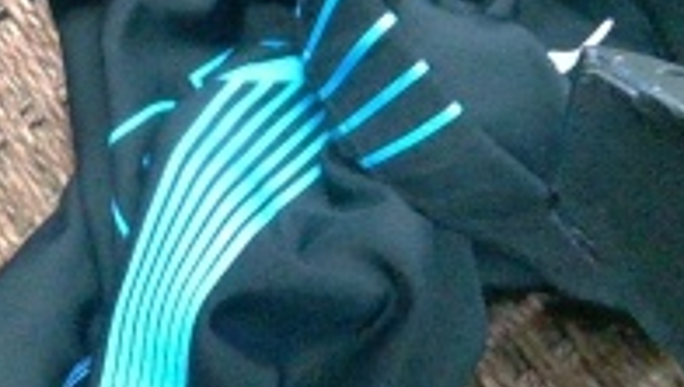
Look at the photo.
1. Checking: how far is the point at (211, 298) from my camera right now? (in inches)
4.7 inches
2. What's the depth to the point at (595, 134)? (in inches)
3.9 inches
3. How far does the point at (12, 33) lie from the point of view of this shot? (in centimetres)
18.5 centimetres
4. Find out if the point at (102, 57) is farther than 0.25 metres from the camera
no
